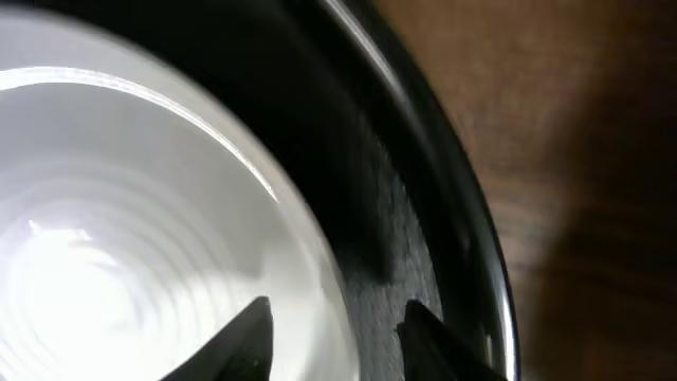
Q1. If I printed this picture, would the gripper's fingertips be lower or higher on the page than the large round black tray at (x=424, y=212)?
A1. lower

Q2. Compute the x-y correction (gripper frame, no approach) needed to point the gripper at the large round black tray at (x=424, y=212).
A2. right 2.5 cm, then up 2.5 cm

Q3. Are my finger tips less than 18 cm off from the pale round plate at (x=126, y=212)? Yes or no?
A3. yes

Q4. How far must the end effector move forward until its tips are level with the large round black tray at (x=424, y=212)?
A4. 1.5 cm

